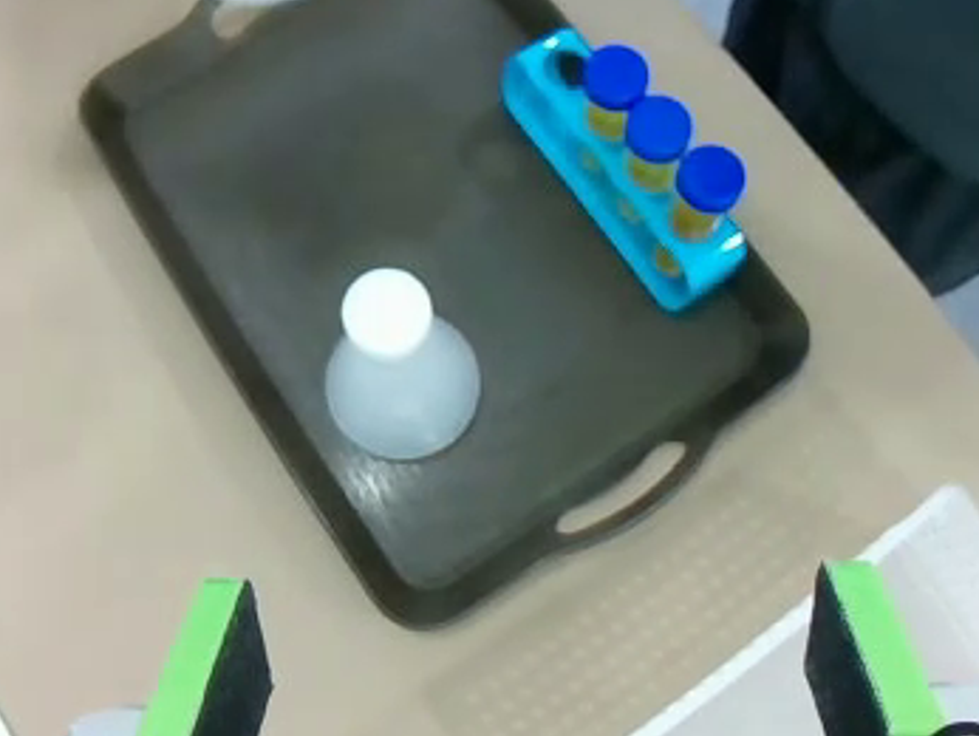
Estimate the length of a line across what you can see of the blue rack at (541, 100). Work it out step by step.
Real size ≈ 17.4 cm
Edges: (526, 49), (717, 288)
Size in pixels = √((717 − 526)² + (288 − 49)²) = 306 px
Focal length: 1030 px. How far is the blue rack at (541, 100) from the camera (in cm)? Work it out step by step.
Depth = focal length × real size ÷ size in pixels = 1030 × 17.4 ÷ 306 = 58.6 cm
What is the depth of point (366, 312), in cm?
43.0
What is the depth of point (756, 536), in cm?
55.7
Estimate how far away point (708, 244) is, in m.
0.546
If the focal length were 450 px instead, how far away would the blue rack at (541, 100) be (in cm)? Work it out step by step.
Depth = focal length × real size ÷ size in pixels = 450 × 17.4 ÷ 306 = 25.6 cm
